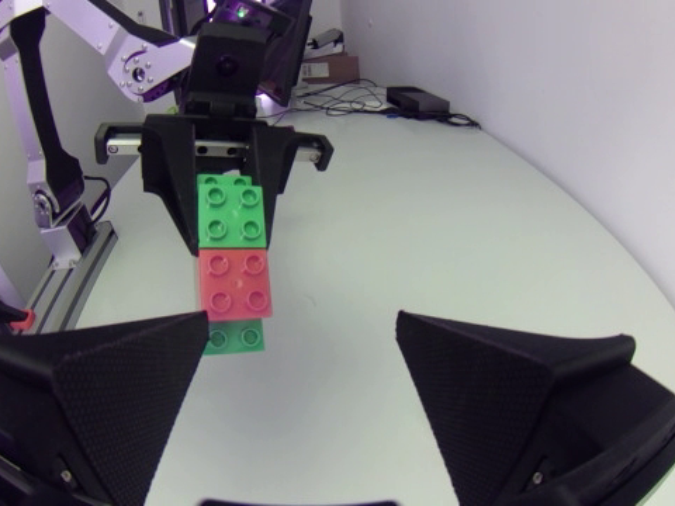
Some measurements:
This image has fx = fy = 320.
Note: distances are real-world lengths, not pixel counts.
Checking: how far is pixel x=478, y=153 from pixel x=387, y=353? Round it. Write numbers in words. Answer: fifty-eight centimetres
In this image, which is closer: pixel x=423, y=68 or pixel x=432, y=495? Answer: pixel x=432, y=495
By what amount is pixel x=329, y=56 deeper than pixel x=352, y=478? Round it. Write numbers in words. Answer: one hundred seventy centimetres
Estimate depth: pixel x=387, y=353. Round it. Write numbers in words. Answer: thirty centimetres
